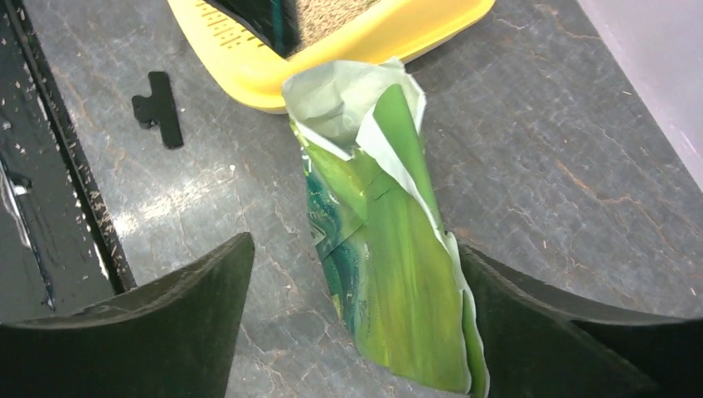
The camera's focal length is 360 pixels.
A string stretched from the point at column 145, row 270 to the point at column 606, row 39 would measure 27.3 inches.
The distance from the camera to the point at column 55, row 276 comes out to 15.5 inches.
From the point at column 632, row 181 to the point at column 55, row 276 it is 28.5 inches.
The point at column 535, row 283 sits 3.7 inches from the camera.
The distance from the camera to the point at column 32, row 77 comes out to 17.2 inches.
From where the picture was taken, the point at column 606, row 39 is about 20.3 inches away.
